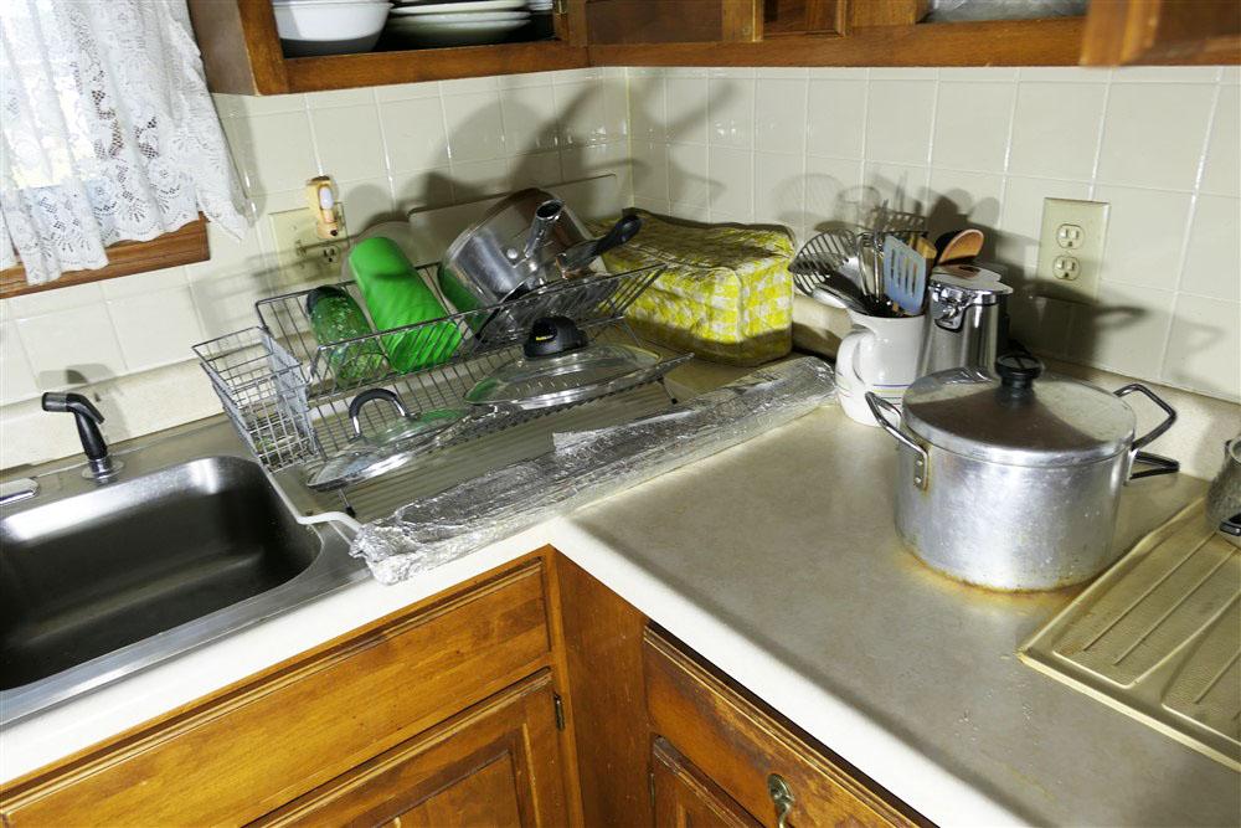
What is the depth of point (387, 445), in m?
1.016
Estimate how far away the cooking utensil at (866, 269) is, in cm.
110.9
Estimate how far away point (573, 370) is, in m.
1.120
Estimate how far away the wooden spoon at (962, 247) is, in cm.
103.0
